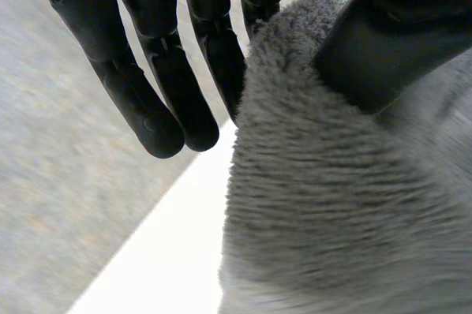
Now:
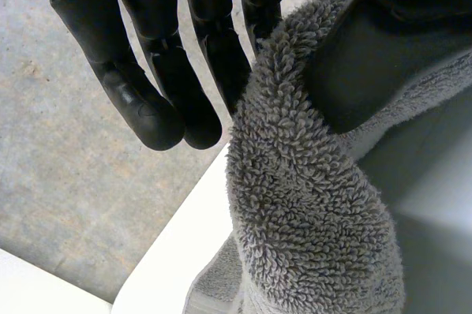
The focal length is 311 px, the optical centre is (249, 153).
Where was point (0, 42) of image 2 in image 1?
out of view
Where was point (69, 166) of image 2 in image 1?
out of view
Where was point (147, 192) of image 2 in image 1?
[68, 249]
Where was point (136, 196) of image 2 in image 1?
[54, 255]
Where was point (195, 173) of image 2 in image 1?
[128, 226]
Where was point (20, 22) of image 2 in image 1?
out of view
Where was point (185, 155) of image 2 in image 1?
[117, 207]
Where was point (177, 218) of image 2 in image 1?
[103, 282]
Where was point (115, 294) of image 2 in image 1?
out of view
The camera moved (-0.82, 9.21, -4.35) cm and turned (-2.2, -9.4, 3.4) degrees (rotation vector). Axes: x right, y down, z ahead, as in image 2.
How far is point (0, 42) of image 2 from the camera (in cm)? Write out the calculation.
In image 1: out of view, so can't triangulate
Depth by eye ≈ 58.4 cm
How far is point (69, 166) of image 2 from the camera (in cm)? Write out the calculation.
In image 1: out of view, so can't triangulate
Depth by eye ≈ 64.0 cm
